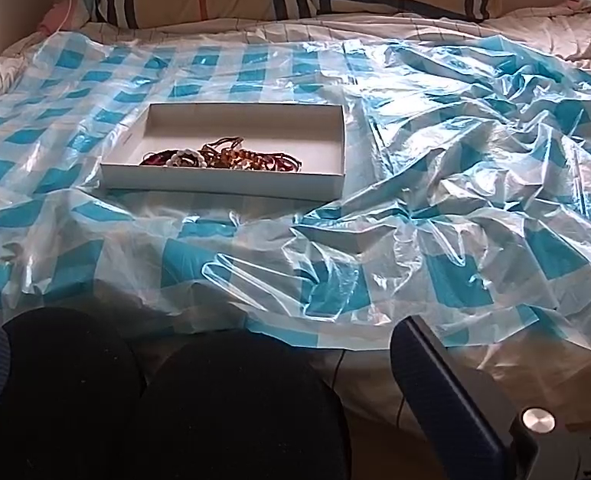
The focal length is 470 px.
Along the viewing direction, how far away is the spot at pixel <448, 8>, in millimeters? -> 1183 millimeters
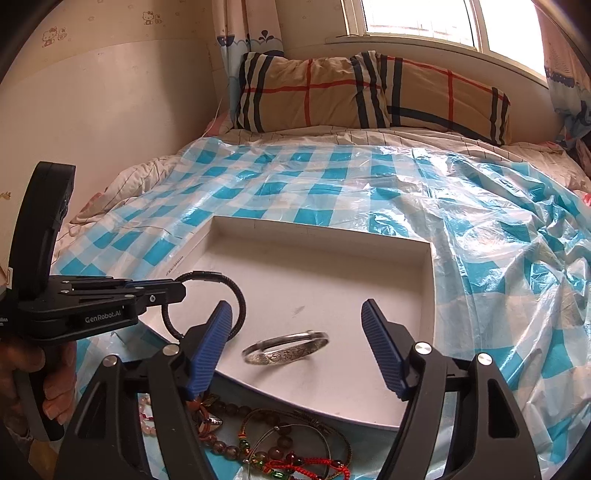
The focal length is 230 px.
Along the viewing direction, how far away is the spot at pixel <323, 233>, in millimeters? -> 260 millimeters
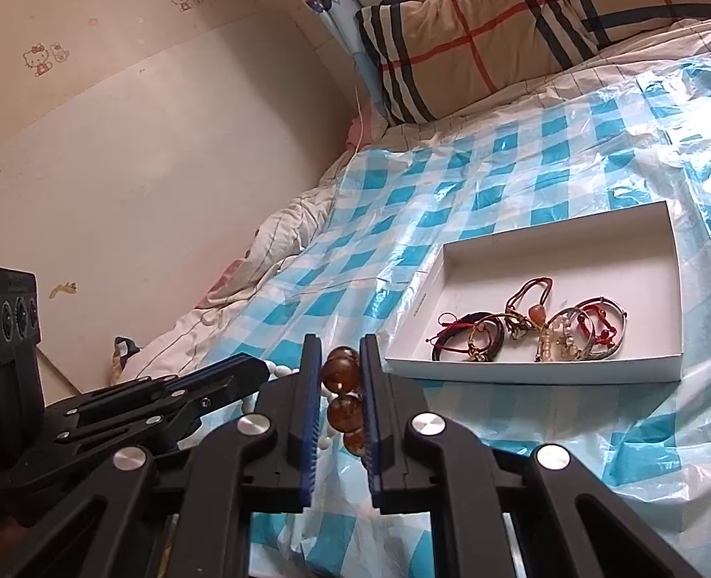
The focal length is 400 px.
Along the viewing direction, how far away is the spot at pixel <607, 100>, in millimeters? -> 595 millimeters
